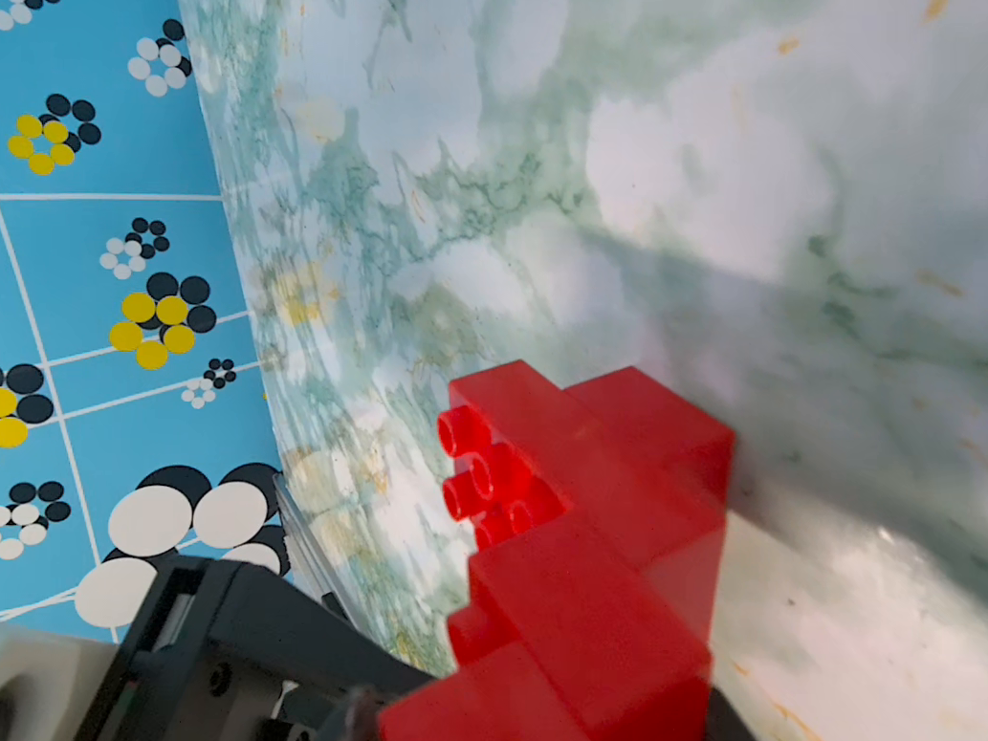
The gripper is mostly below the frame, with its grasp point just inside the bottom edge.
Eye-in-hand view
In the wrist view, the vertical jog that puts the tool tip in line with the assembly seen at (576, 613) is 2.5cm up.
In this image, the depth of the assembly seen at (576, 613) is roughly 8.1cm.
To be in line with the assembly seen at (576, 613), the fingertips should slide 0.7cm to the right.
